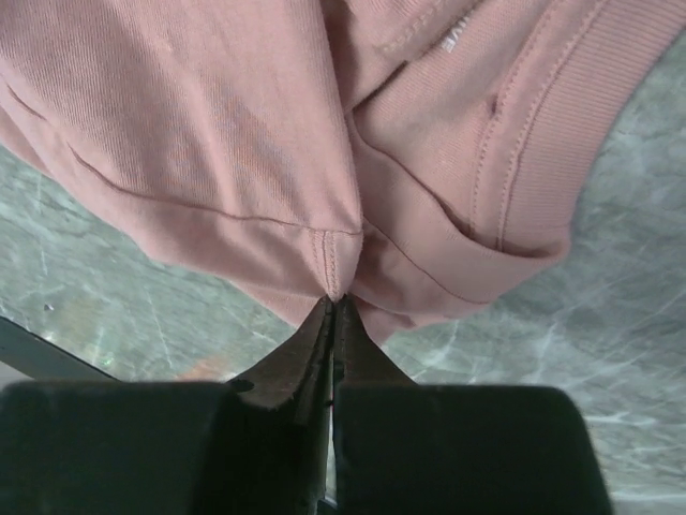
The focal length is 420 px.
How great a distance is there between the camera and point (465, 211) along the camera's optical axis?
0.407 feet

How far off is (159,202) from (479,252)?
0.113m

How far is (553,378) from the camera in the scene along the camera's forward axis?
0.160 meters

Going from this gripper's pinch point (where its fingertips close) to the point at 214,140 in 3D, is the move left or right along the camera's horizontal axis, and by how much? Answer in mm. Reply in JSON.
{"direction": "left", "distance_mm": 39}

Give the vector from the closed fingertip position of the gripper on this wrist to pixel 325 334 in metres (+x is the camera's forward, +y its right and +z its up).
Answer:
(-0.041, -0.001, -0.002)

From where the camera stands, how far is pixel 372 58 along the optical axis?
102 millimetres

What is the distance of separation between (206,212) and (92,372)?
1.042 feet

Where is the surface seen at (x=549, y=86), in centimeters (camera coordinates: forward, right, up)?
(9.6, 4.6, 3.9)

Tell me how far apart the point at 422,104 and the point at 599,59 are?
0.130ft

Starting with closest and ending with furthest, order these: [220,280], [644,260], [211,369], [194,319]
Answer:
[644,260] < [220,280] < [194,319] < [211,369]

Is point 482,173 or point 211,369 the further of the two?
point 211,369

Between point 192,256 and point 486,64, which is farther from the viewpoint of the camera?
point 192,256

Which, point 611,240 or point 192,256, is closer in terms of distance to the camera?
point 611,240

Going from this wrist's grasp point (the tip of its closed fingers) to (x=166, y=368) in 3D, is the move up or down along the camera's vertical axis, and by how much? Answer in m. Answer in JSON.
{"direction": "down", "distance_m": 0.064}

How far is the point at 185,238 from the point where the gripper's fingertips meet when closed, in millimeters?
62

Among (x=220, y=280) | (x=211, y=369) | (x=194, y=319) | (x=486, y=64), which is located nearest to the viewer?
(x=486, y=64)

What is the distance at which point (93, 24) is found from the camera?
0.127 metres

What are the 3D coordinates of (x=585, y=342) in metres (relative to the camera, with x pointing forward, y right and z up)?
(0.144, 0.081, -0.030)

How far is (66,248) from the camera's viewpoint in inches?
9.90

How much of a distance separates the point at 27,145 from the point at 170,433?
0.187 meters

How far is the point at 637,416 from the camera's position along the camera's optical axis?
6.14 inches

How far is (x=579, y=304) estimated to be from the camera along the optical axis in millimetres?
136

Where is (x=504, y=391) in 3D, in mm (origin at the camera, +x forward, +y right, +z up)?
(33, 12, -11)

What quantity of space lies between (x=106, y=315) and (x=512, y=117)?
0.955ft

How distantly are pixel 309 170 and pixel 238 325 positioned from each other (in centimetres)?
12.6

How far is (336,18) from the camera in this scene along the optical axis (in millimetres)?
102

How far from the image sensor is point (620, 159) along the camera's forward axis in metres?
0.105
